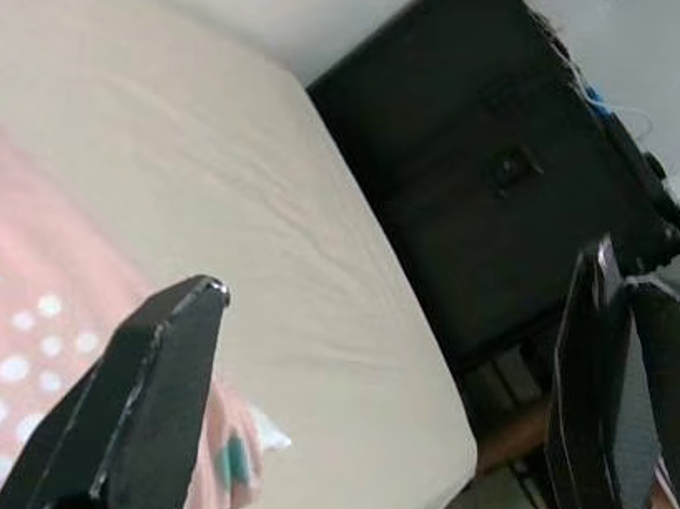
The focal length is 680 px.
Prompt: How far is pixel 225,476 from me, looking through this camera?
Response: around 44.1 cm

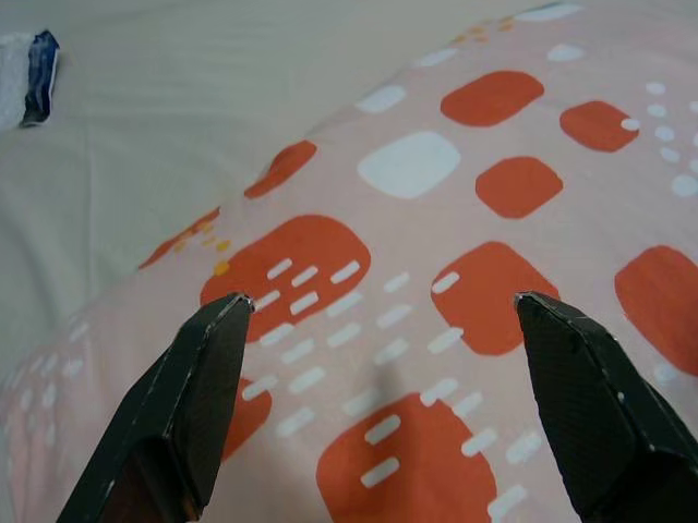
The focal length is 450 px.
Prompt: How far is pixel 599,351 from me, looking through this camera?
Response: around 7.7 cm

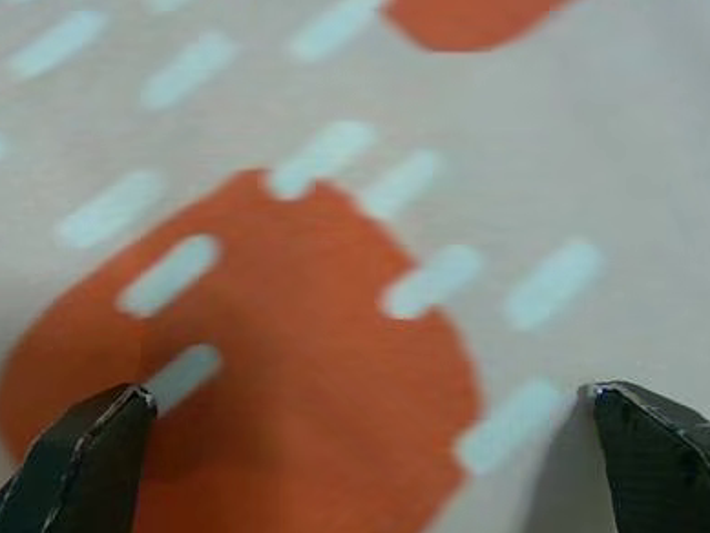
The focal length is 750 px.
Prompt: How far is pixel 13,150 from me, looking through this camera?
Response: around 11.7 cm

